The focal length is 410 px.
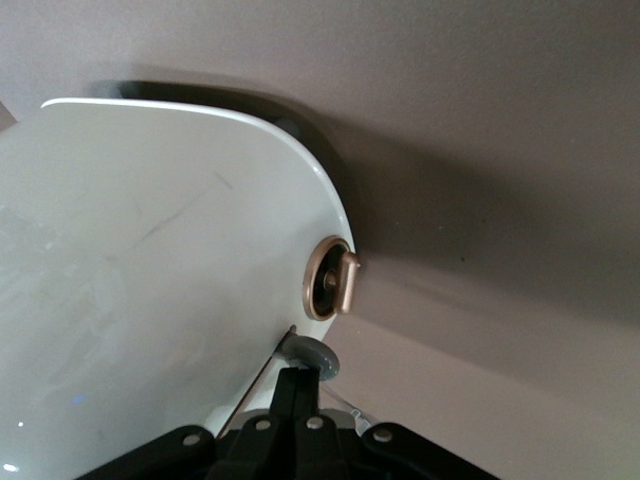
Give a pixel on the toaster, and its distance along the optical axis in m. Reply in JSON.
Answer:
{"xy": [144, 303], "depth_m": 0.131}

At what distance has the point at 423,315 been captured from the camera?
0.242 metres

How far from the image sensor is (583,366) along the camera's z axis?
7.56 inches

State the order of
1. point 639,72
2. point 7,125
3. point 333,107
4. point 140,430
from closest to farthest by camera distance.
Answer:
point 639,72 → point 140,430 → point 333,107 → point 7,125

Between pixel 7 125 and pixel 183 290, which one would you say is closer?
pixel 183 290

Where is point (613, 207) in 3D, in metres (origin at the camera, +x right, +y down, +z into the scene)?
(0.099, -0.011, 0.134)

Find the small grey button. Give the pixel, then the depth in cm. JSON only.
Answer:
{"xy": [312, 354], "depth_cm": 15.7}

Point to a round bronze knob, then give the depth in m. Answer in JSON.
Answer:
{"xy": [332, 280], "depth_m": 0.190}

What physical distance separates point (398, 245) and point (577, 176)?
94 mm

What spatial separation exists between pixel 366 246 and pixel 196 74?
13.0 cm

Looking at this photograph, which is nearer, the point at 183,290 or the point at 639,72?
the point at 639,72

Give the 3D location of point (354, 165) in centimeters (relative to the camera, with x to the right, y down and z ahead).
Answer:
(1.7, -3.5, 19.3)

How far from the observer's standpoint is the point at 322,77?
16.9cm

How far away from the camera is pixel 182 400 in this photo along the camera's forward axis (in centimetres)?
13.6

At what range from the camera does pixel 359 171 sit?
7.62 inches

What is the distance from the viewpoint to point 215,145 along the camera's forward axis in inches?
6.76

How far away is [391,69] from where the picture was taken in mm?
148

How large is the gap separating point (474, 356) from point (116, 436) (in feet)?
0.636

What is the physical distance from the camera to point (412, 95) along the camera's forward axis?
0.151m

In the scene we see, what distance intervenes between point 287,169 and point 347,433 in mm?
106
